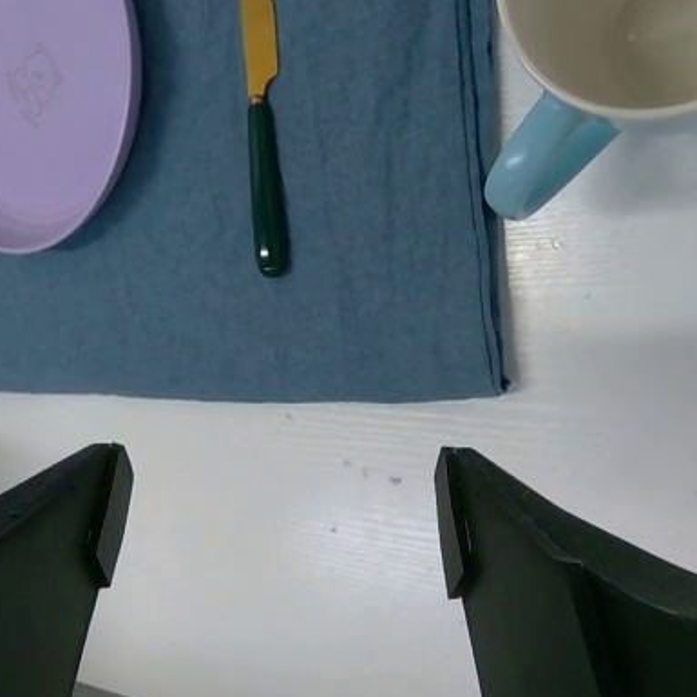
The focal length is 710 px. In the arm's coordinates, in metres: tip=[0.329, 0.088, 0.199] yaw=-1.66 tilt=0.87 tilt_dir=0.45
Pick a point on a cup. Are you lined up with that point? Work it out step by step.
Cup: pixel (647, 35)
Spot straight below the gripper: (517, 358)
Gap right in the picture ≈ 0.043 m
Gap up in the picture ≈ 0.121 m
Picture right, in the arm's axes = (cos(yaw), sin(yaw)) = (cos(-1.66), sin(-1.66)) = (-0.089, -0.996)
Picture up, in the arm's axes = (-sin(yaw), cos(yaw)) = (0.996, -0.089)
Move = gap right × picture right + gap up × picture up = 0.043 × (-0.089, -0.996) + 0.121 × (0.996, -0.089) = (0.117, -0.054) m
Target = tip + move = (0.329, 0.088) + (0.117, -0.054) = (0.446, 0.034) m
Length of the move = √(0.117² + (-0.054)²) = 0.129 m
Lined up (within 0.02 m)? 0.129 ≥ 0.02, so no
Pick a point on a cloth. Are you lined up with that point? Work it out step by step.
Cloth: pixel (156, 303)
Spot straight below the gripper: (517, 358)
Gap right in the picture ≈ -0.196 m
Gap up in the picture ≈ 0.017 m
Picture right, in the arm's axes = (cos(yaw), sin(yaw)) = (cos(-1.66), sin(-1.66)) = (-0.089, -0.996)
Picture up, in the arm's axes = (-sin(yaw), cos(yaw)) = (0.996, -0.089)
Move = gap right × picture right + gap up × picture up = -0.196 × (-0.089, -0.996) + 0.017 × (0.996, -0.089) = (0.034, 0.194) m
Target = tip + move = (0.329, 0.088) + (0.034, 0.194) = (0.363, 0.282) m
Length of the move = √(0.034² + 0.194²) = 0.197 m
Lined up (within 0.02 m)? 0.197 ≥ 0.02, so no
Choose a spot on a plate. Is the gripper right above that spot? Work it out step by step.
Plate: pixel (15, 49)
Spot straight below the gripper: (517, 358)
Gap right in the picture ≈ -0.294 m
Gap up in the picture ≈ 0.161 m
Picture right, in the arm's axes = (cos(yaw), sin(yaw)) = (cos(-1.66), sin(-1.66)) = (-0.089, -0.996)
Picture up, in the arm's axes = (-sin(yaw), cos(yaw)) = (0.996, -0.089)
Move = gap right × picture right + gap up × picture up = -0.294 × (-0.089, -0.996) + 0.161 × (0.996, -0.089) = (0.187, 0.278) m
Target = tip + move = (0.329, 0.088) + (0.187, 0.278) = (0.516, 0.366) m
Length of the move = √(0.187² + 0.278²) = 0.335 m
Lined up (within 0.02 m)? 0.335 ≥ 0.02, so no
